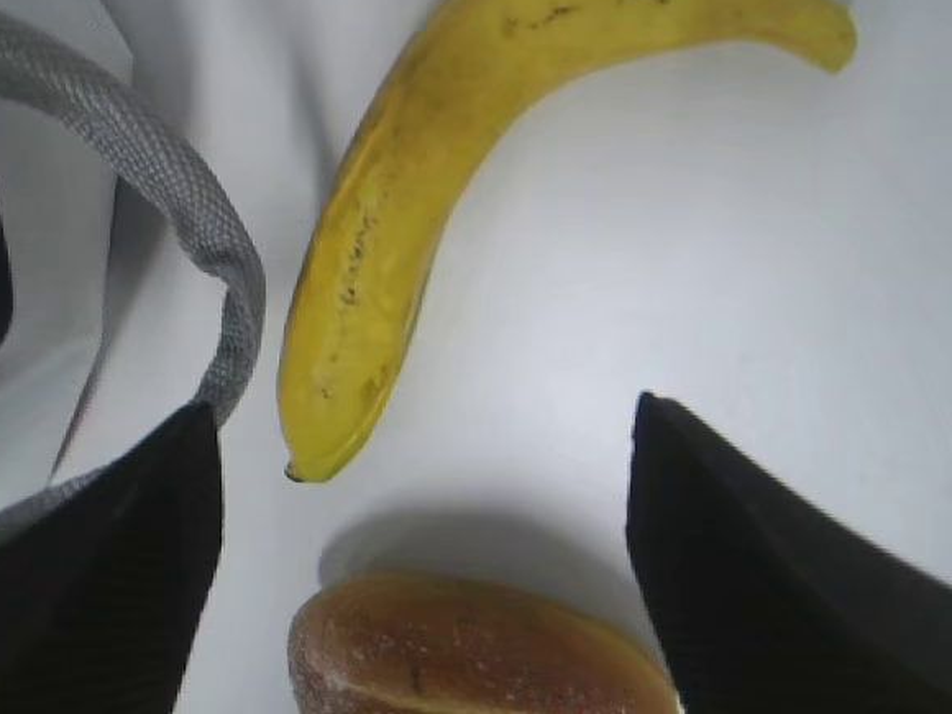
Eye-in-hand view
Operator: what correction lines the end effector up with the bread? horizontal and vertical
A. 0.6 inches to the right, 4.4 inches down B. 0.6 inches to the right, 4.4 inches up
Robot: A
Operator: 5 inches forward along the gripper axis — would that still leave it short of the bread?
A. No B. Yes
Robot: A
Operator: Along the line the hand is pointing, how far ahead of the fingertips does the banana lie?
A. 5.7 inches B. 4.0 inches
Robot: B
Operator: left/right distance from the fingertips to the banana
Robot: 0.3 inches to the right
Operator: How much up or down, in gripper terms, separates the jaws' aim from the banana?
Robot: 0.6 inches up
